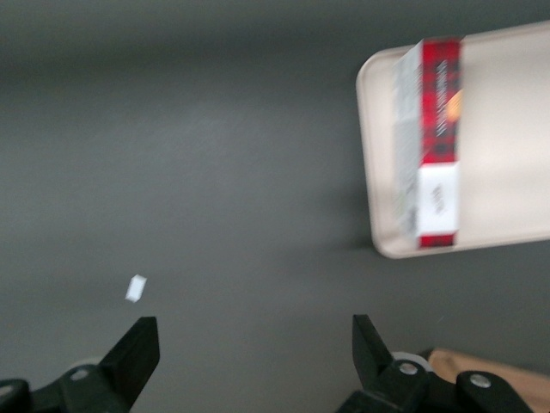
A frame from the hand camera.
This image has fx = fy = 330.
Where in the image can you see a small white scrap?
<134, 288>
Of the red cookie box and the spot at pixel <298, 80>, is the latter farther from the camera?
yes
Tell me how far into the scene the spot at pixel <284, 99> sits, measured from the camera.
approximately 43.4 centimetres
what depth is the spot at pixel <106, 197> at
approximately 47.3 centimetres
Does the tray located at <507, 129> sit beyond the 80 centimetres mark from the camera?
no
